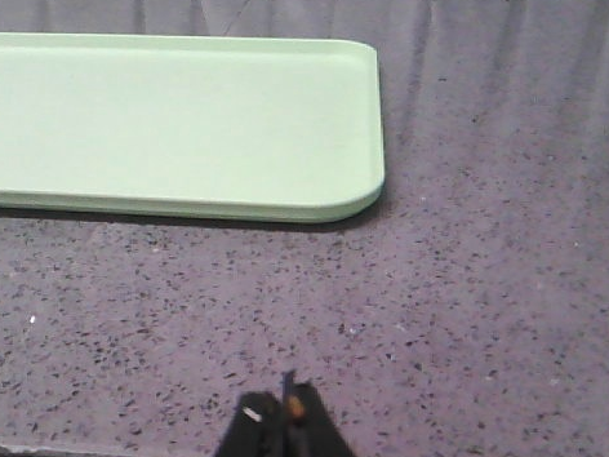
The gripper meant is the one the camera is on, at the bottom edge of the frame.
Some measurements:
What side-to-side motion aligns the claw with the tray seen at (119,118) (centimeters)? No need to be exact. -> About 10 cm left, I think.
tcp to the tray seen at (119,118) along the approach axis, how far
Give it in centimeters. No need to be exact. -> 29 cm more.
